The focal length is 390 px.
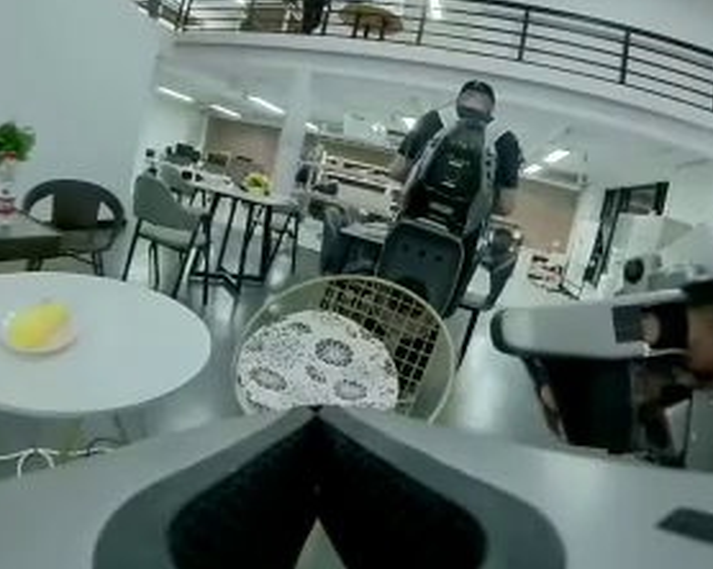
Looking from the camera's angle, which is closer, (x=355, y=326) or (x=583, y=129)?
(x=355, y=326)

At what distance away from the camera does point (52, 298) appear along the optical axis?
0.630 m

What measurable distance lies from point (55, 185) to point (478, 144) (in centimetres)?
220.6

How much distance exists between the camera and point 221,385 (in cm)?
173.7

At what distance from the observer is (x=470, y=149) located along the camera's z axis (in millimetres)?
1396

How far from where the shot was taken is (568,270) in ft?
24.492

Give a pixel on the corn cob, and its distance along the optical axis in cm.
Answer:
(37, 324), 46.9 cm

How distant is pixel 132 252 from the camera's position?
2.267 m

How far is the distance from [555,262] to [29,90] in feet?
28.046

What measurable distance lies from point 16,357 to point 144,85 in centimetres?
385.9

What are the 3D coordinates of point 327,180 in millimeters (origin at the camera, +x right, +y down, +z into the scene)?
(-393, -1428, 5188)

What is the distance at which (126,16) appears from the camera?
266.7cm

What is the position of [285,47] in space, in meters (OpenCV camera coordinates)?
(-0.912, -3.224, 4.589)

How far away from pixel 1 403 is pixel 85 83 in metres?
3.459

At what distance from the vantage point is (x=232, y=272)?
10.433 ft

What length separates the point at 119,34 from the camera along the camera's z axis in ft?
8.788

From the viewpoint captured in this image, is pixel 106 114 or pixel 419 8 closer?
pixel 106 114

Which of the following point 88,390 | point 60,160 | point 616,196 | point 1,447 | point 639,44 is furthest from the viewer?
point 616,196
